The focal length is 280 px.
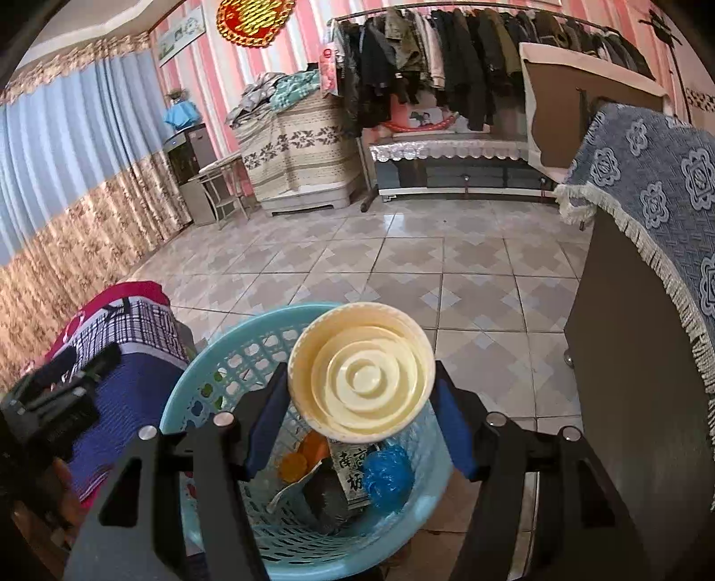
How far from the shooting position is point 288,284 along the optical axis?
125.0 cm

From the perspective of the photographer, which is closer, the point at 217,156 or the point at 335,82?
the point at 335,82

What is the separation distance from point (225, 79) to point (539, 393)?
3036mm

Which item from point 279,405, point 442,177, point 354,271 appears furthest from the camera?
point 442,177

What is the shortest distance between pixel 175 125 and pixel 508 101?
2880mm

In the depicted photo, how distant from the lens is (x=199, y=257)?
181.0cm

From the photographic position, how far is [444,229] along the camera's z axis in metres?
1.371

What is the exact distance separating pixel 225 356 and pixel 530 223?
5.108ft

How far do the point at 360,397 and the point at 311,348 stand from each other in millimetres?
30

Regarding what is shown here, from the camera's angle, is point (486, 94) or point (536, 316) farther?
point (486, 94)

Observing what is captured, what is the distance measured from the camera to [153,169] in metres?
2.016

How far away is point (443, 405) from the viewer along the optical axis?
9.2 centimetres

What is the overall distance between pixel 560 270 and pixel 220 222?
2679mm

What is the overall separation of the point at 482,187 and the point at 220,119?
7.887 feet

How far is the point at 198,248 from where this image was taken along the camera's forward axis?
1.975 metres

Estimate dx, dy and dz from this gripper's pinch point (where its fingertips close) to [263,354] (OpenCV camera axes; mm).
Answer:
(-106, 31, 158)

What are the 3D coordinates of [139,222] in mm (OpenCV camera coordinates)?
(-2161, -697, 2015)

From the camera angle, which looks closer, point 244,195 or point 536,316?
point 536,316

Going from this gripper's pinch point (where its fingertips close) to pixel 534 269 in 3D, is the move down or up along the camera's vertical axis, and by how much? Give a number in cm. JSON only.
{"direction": "up", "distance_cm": 13.6}

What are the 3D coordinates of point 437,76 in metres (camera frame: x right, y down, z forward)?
(0.414, -1.144, 1.076)

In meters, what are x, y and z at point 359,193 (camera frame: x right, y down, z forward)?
(0.009, -0.752, 1.998)

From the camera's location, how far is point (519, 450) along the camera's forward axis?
0.187 ft

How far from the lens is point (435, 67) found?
1049mm

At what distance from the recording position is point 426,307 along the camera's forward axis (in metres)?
0.958

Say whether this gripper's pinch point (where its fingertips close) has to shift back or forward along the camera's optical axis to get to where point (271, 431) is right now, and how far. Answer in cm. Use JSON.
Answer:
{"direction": "back", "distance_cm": 4.7}

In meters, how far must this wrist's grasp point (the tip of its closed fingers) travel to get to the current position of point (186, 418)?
0.203

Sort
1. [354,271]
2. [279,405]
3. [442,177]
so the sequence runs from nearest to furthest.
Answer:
[279,405] → [354,271] → [442,177]
